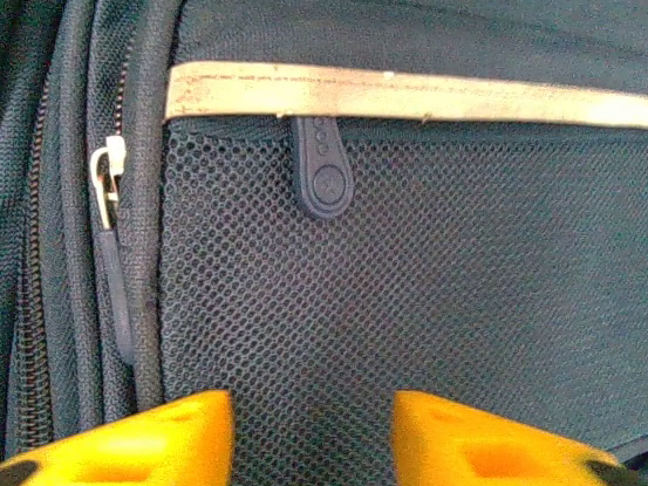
**From this vantage point, how far off is the zip at 107,184? [mm]**
89

**closest to cam between the spot at 538,60 and the spot at 5,399?**
spot at 5,399

**What's the camera depth reading for the spot at 620,47? [mm]**
144

**Along the viewing direction, how far away is the spot at 332,159? [mm]**
96

